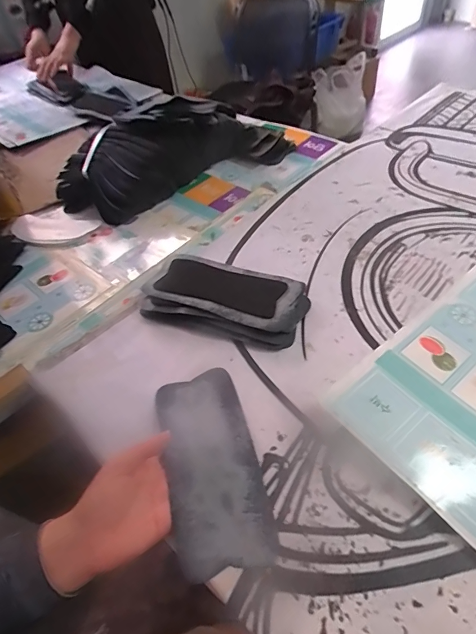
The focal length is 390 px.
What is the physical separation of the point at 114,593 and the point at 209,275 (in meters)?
0.46

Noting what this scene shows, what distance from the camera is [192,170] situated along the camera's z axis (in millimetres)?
830

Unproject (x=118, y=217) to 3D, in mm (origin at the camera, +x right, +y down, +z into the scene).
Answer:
(-245, -205, 811)

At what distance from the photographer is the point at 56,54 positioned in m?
1.14

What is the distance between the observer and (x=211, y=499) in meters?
0.39

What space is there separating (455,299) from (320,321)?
190mm

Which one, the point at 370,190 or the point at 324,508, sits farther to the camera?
the point at 370,190

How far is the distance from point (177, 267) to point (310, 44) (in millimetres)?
1795

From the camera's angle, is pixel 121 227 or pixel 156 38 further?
pixel 156 38

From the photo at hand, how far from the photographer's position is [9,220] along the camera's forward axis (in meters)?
0.82

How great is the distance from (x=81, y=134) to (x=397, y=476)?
1093 mm

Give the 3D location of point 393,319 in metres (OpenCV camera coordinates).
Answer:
(0.215, 0.004, 0.529)

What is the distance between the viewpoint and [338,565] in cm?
34.5

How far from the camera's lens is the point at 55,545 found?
333mm

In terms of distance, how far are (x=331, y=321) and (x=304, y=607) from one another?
0.33m

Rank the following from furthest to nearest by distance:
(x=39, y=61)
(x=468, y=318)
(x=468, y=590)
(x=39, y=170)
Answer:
(x=39, y=61) > (x=39, y=170) > (x=468, y=318) > (x=468, y=590)

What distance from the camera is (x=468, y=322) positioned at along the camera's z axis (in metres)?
0.51

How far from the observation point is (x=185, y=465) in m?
0.40

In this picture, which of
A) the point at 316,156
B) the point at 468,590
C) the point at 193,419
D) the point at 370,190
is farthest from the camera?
the point at 316,156

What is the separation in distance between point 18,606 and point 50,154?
0.97 m

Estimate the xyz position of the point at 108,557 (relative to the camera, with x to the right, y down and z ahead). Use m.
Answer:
(-0.118, 0.219, 0.345)

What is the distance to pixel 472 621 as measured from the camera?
0.31 meters

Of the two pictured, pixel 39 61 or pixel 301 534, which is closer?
pixel 301 534
